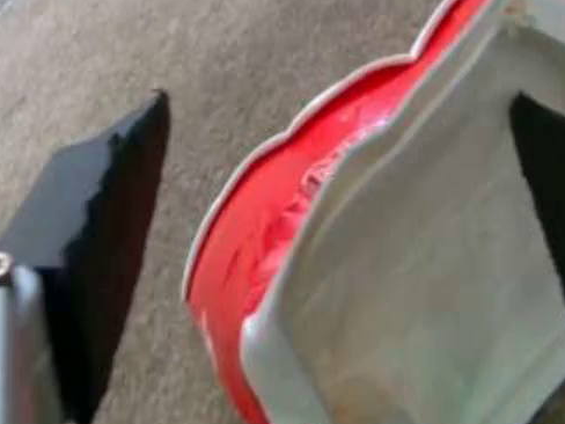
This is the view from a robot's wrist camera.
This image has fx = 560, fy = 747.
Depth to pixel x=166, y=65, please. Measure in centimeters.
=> roughly 34.8 cm
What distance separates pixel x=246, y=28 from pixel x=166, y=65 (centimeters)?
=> roughly 5.7 cm
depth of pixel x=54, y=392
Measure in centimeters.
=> roughly 8.7 cm
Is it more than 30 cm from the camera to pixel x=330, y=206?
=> nope
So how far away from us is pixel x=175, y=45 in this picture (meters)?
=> roughly 0.356 m
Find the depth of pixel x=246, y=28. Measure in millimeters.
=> roughly 327 mm
